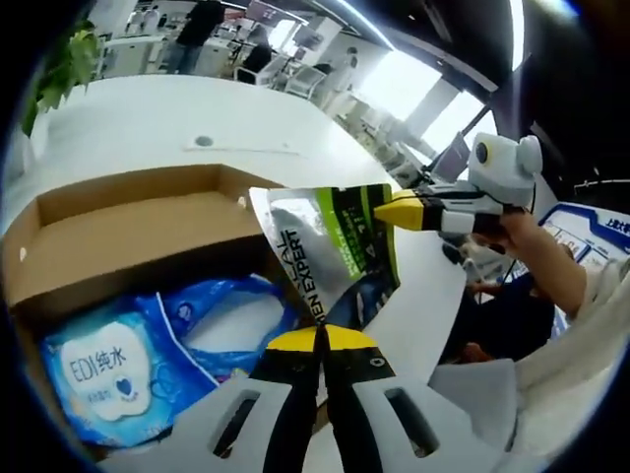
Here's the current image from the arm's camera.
Q: In three-dimensional space, how far apart are the surface at [247, 302] and the pouch at [330, 246]? Give it in millimetres.
A: Around 94 mm
Q: Camera distance of the surface at [169, 210]? Give it in millimetres.
A: Around 184 mm
Q: Where along the depth axis is the surface at [175, 318], counting from the camera? Give it in millimetres.
A: Around 124 mm
Q: Can you tell me which is farther away, the surface at [301, 74] or the surface at [219, 357]?
A: The surface at [301, 74]
Q: Could you work out the distance between the surface at [163, 277] and the surface at [169, 210]? Give it in millimetres.
A: Around 97 mm
Q: Which of the surface at [163, 277] and the surface at [247, 302] is at the greater distance from the camera?
A: The surface at [247, 302]
Q: Taking depth into account, what's the distance between the surface at [309, 206] and the surface at [301, 74]? Give it in millimetres.
A: Around 3192 mm
Q: How far away does the pouch at [330, 246] sit from the point where this was shot? Give it in millimetres.
A: Around 143 mm
